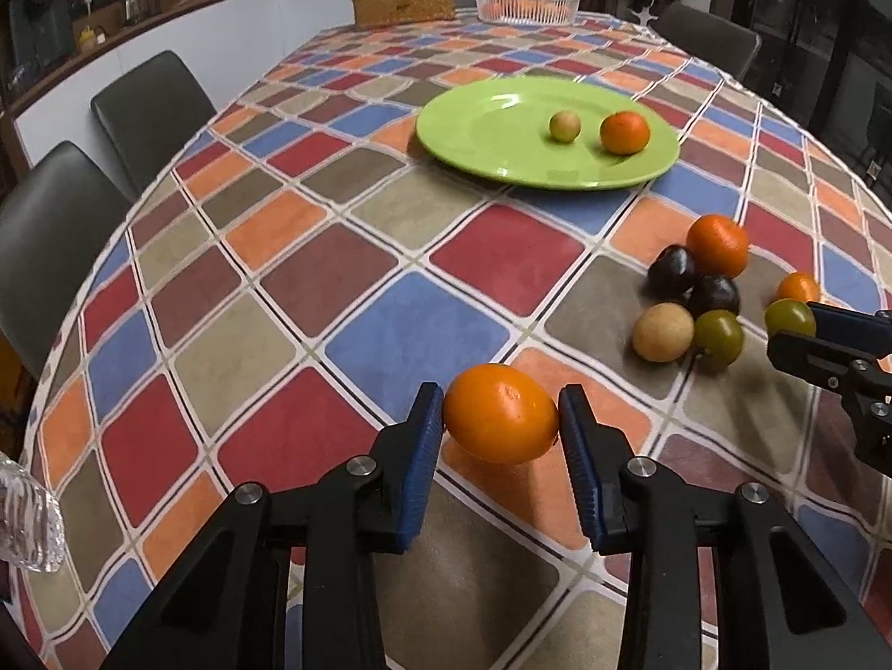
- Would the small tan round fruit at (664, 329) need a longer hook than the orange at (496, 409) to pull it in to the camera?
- Yes
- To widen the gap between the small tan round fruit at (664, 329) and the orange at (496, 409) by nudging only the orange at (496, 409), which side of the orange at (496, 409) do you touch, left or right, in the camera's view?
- Right
